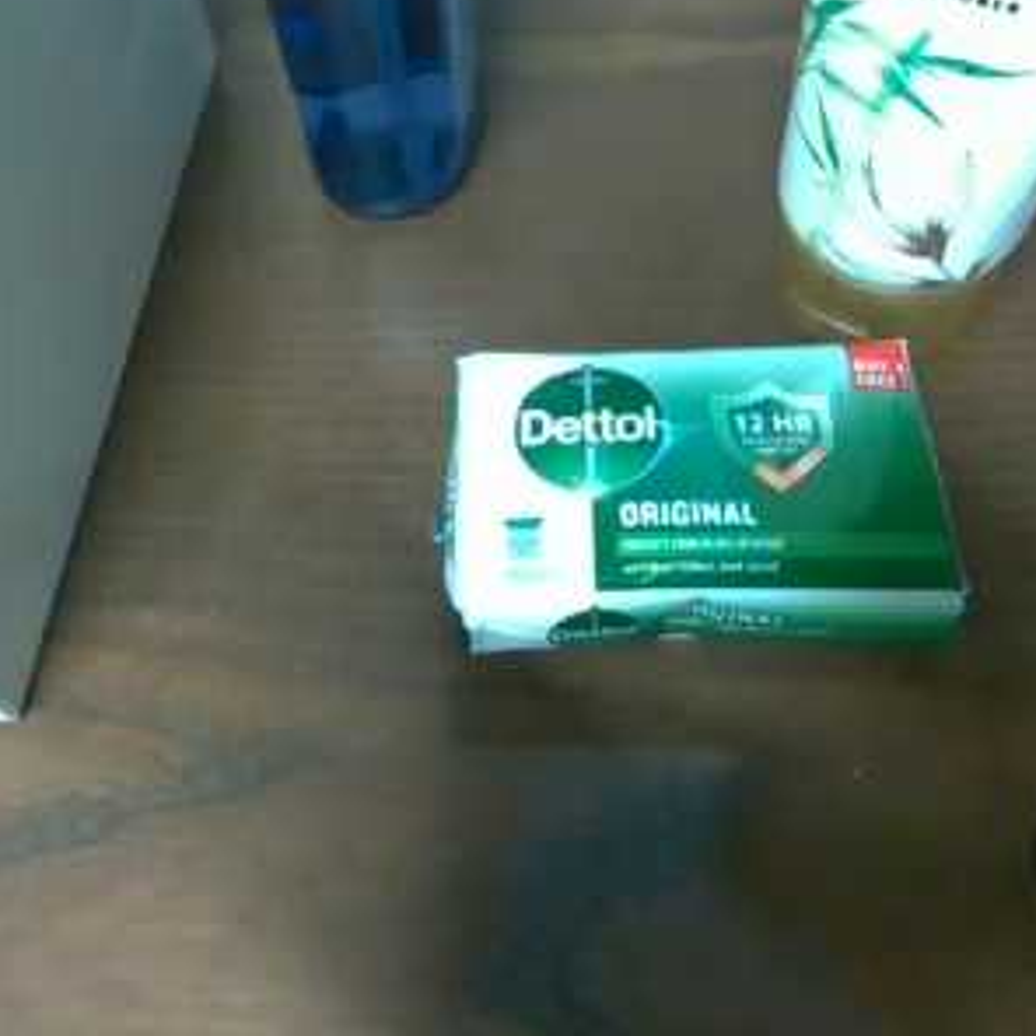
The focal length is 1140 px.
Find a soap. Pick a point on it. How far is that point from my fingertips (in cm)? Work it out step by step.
Where the fingertips would meet: at (477, 818), depth ≈ 9.5 cm
Soap: at (701, 505), depth ≈ 19.3 cm
Ahead = object depth - fingertip depth = 19.3 - 9.5 = 9.8 cm
Right of the fingertips ≈ 3.8 cm
Down from the fingertips ≈ -1.7 cm
Straight-line distance = √(ahead² + right² + down²) = √(9.8² + 3.8² + (-1.7)²) = 10.6 cm
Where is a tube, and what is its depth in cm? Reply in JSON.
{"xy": [999, 19], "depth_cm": 16.8}
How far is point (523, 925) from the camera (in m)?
0.188
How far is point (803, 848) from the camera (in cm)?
19.1
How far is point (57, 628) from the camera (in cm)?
22.6
